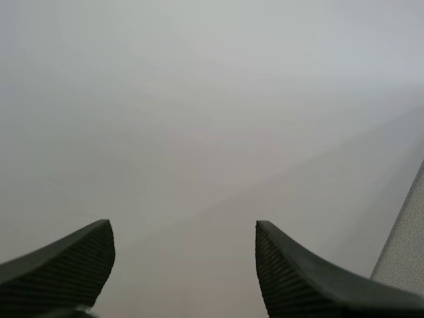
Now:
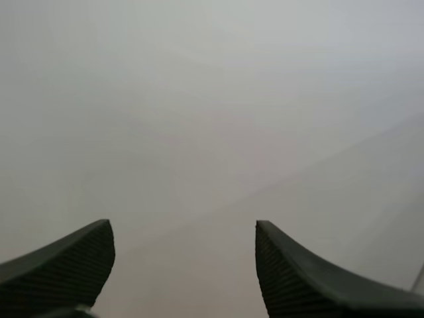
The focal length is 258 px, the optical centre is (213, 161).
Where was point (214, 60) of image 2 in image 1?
[178, 80]
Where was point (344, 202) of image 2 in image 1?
[300, 215]
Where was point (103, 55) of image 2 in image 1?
[67, 69]
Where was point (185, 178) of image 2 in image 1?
[149, 193]
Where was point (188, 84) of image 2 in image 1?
[152, 101]
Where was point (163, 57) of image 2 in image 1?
[129, 74]
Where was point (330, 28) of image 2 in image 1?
[284, 56]
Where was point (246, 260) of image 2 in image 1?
[208, 273]
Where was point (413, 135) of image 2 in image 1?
[357, 154]
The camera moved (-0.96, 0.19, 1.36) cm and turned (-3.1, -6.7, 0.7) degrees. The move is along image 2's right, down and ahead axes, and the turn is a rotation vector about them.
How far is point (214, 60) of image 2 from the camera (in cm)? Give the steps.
In image 1: (178, 80)
Lens distortion: small
With the camera's turn undone = (178, 80) rotated by (3.1, 6.7, -0.7) degrees = (207, 65)
Parallax in x = 207 - 214 = -7 px, too small to triangulate
Estimated depth ≈ 32.7 cm
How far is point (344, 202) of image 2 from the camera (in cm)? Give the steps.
In image 1: (300, 215)
Lens distortion: small
With the camera's turn undone = (300, 215) rotated by (3.1, 6.7, -0.7) degrees = (335, 202)
Parallax in x = 335 - 344 = -9 px, too small to triangulate
Estimated depth ≈ 40.4 cm
